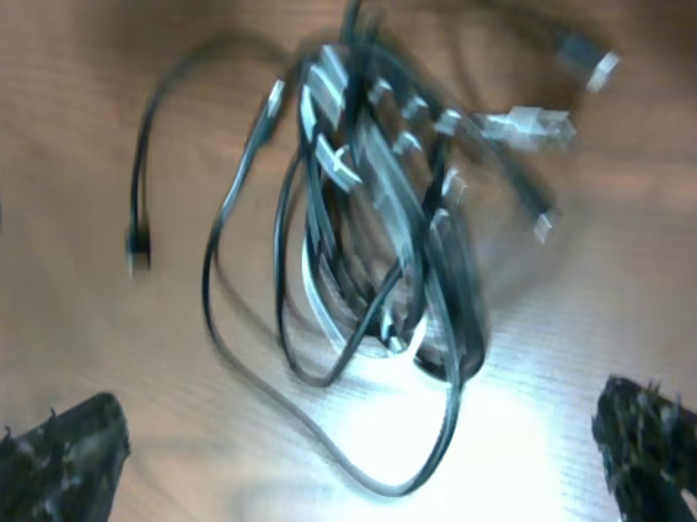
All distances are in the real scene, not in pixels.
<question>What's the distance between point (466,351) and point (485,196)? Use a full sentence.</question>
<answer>The segment joining point (466,351) and point (485,196) has a length of 0.077 m.</answer>
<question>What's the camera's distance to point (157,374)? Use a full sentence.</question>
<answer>From the viewpoint of this photo, point (157,374) is 0.333 m away.</answer>
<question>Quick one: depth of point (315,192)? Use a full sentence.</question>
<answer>In camera coordinates, point (315,192) has a depth of 0.256 m.</answer>
